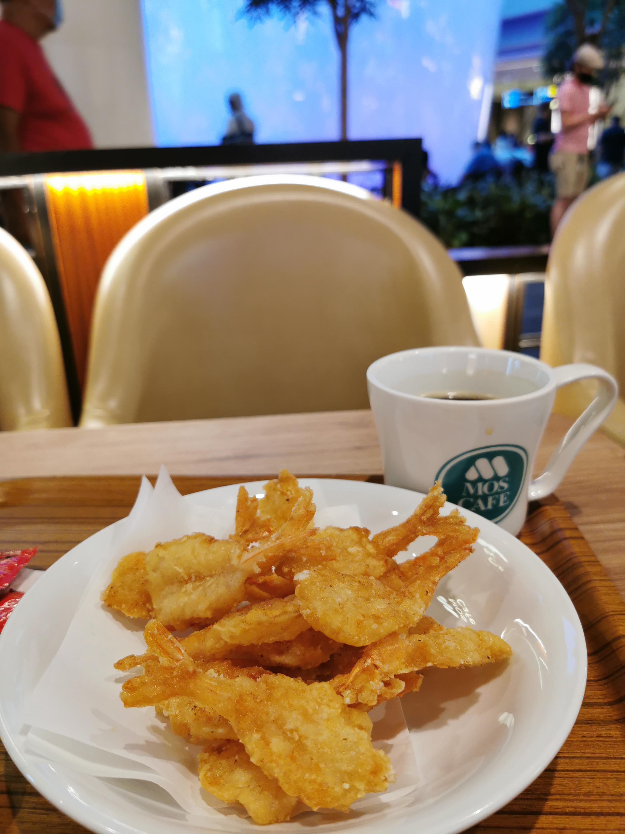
Between the beige chair located at column 264, row 303 and the point at column 181, row 711, the distance is 57 cm.
The beige chair located at column 264, row 303 appears at a camera distance of 88 cm.
Looking through the camera, the point at column 570, row 254 is about 88 cm away.
Seen from the camera, the point at column 181, row 711 lies at a depth of 38 cm.
The estimated depth of the point at column 180, row 711 from the camera is 38 cm.
